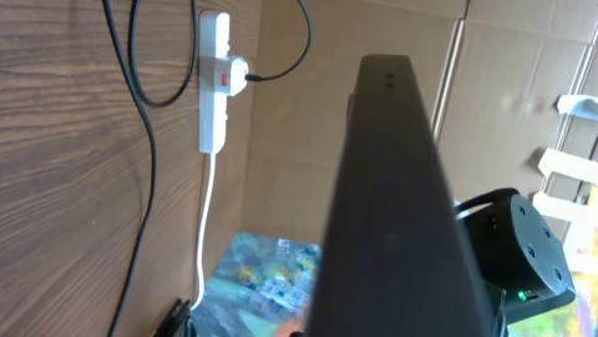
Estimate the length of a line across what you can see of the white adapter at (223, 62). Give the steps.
Physical size ≈ 20.1 cm
Endpoints: (223, 13), (223, 145)
Apparent size = 145 - 13 = 132 px
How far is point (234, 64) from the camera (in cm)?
56.2
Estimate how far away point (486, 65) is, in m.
0.925
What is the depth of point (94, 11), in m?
0.319
